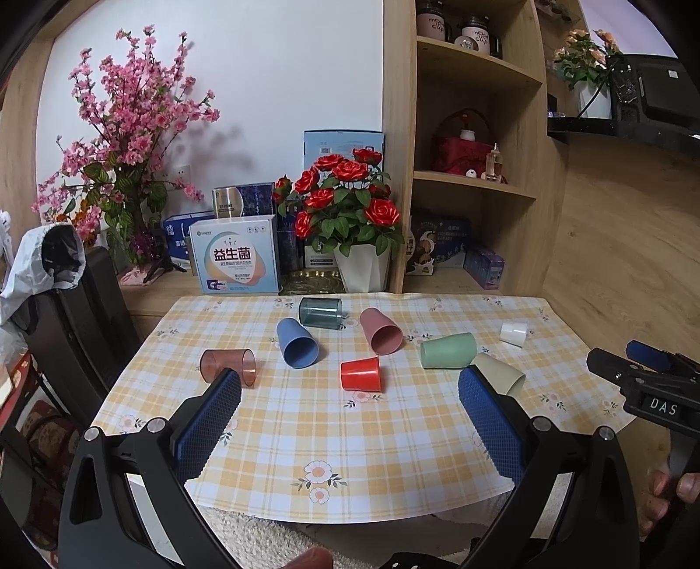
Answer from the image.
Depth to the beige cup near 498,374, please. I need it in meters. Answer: about 0.418 meters
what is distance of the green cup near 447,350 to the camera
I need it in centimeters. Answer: about 48.9 centimeters
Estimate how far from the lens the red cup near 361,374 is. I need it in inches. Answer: about 17.4 inches
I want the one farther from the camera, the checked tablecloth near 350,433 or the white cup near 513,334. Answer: the white cup
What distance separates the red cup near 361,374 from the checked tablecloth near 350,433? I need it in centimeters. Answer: about 10.3 centimeters
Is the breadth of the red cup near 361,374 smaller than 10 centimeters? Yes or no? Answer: yes
